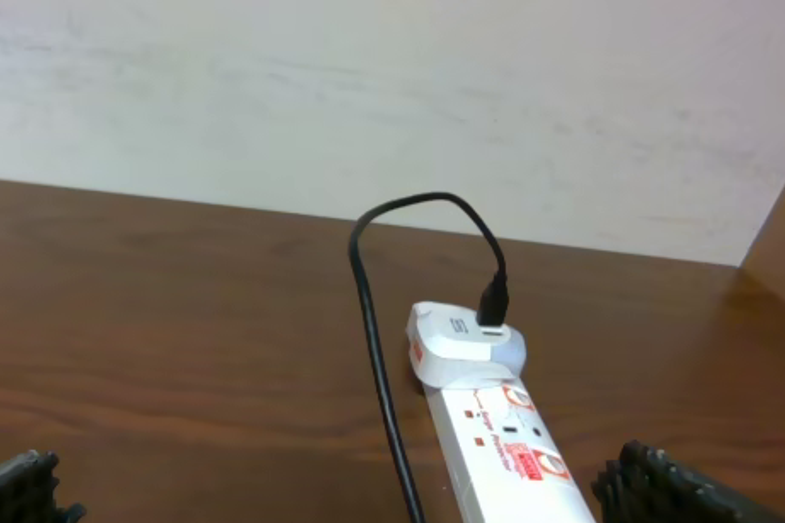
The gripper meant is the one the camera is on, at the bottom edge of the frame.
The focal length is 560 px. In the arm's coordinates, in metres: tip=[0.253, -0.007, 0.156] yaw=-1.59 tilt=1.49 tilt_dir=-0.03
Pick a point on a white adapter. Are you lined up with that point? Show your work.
White adapter: pixel (464, 343)
Spot straight below the gripper: below the picture
Offset right in the picture ~ 0.102 m
Offset up in the picture ~ 0.222 m
Picture right, in the arm's axes = (cos(yaw), sin(yaw)) = (cos(-1.59), sin(-1.59)) = (-0.019, -1.000)
Picture up, in the arm's axes = (-sin(yaw), cos(yaw)) = (1.000, -0.019)
Move = offset right * picture right + offset up * picture up = 0.102 * (-0.019, -1.000) + 0.222 * (1.000, -0.019) = (0.220, -0.106) m
Target = tip + move = (0.253, -0.007) + (0.220, -0.106) = (0.473, -0.113) m
Length of the move = sqrt(0.220**2 + (-0.106)**2) = 0.244 m
Lined up (within 0.02 m)? 0.244 >= 0.02, so no
